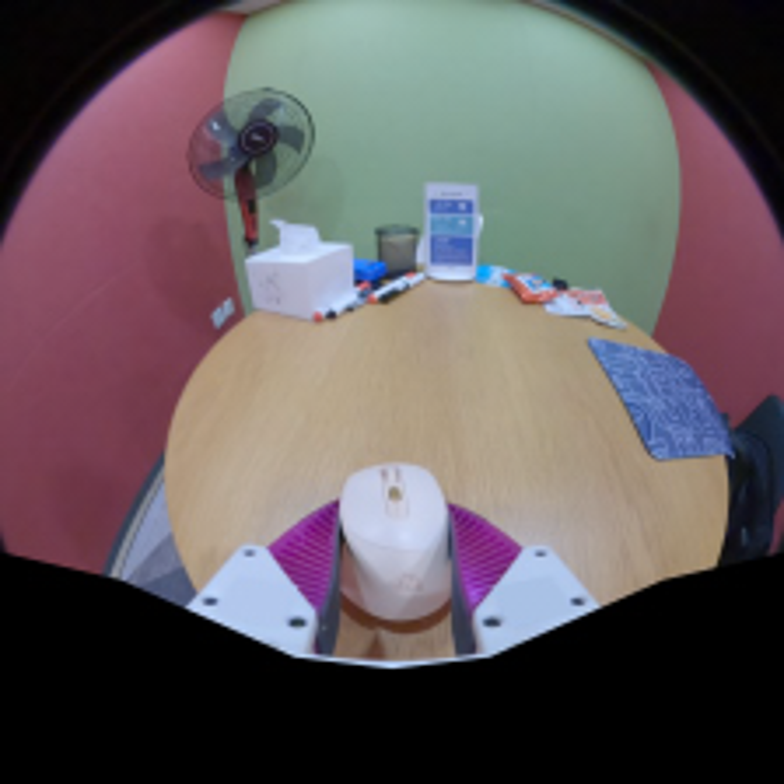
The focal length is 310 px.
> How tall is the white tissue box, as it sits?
9.4 cm
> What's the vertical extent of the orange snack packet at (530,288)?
3.2 cm
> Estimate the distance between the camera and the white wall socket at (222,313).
138.7 cm
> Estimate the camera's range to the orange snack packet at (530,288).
51.1 cm
